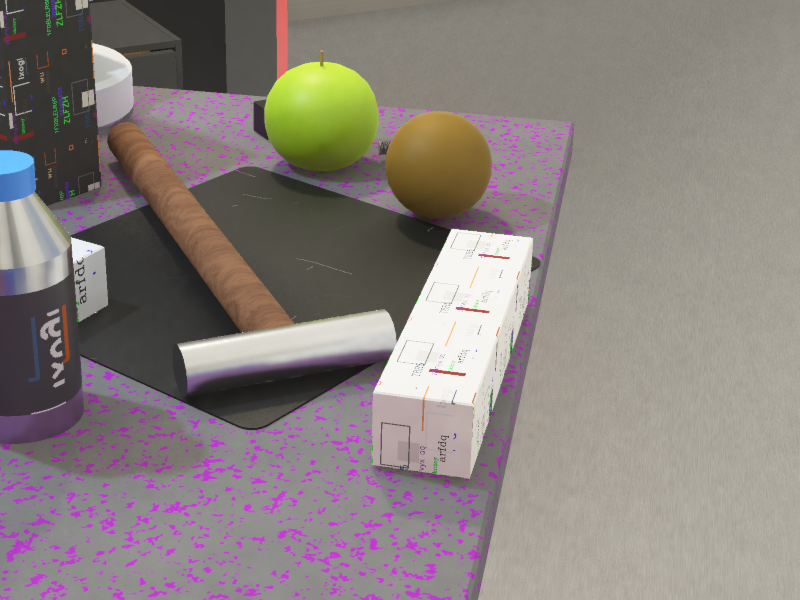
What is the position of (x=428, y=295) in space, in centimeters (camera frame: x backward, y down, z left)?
(-77.5, -0.2, -1.4)

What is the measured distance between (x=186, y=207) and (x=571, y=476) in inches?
52.66

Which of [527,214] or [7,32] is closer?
[7,32]

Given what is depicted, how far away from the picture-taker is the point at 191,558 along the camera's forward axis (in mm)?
638

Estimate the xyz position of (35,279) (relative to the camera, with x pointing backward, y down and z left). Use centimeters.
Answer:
(-68.3, -0.9, 16.3)

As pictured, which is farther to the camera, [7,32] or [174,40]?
[174,40]

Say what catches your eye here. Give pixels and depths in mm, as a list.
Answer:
- box (452, 356): 718 mm

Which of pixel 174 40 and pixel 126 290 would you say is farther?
pixel 174 40

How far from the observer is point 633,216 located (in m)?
3.007

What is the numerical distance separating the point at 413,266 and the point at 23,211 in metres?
0.280

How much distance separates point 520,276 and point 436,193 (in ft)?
0.464

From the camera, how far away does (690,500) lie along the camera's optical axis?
210.8 cm

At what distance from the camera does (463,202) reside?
0.938m

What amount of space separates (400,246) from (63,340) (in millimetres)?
272

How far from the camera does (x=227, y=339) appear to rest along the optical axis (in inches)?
29.71

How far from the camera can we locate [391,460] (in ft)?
2.295

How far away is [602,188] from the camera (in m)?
3.135

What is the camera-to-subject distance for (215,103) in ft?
3.790
